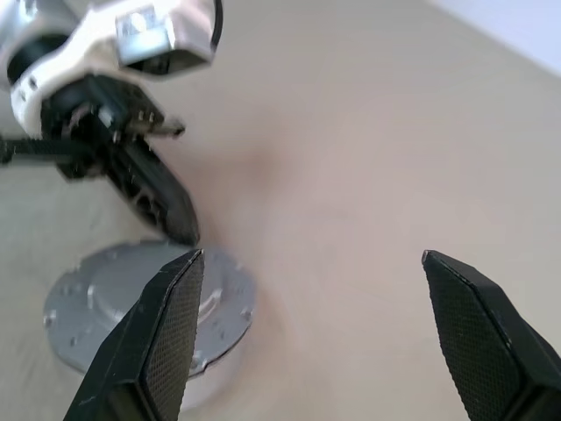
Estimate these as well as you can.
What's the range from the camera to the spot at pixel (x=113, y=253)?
16.3 cm or so.
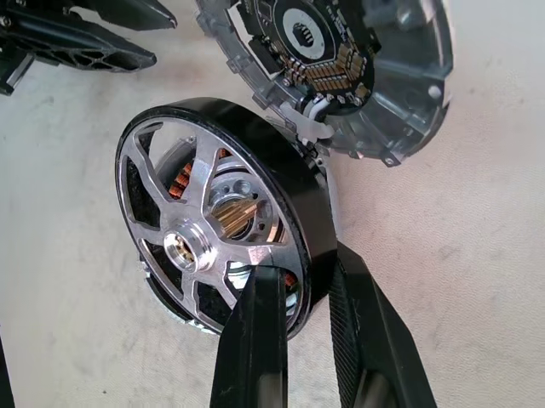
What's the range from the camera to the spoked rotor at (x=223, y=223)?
9.5 cm or so.
